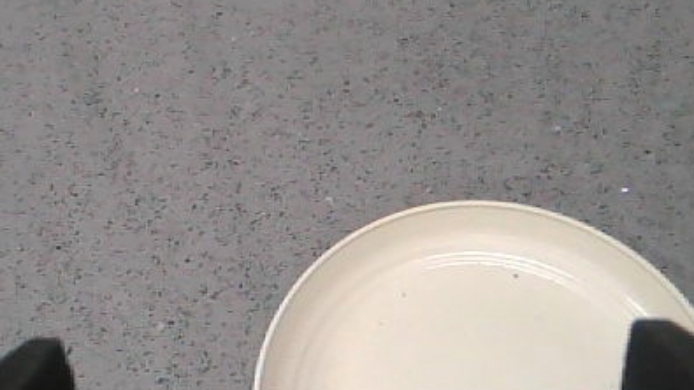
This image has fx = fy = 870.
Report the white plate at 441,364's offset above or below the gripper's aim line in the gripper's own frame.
Down 15.1 centimetres.

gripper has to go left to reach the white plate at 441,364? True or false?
False.

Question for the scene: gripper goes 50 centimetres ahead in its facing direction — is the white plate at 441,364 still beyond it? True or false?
False.

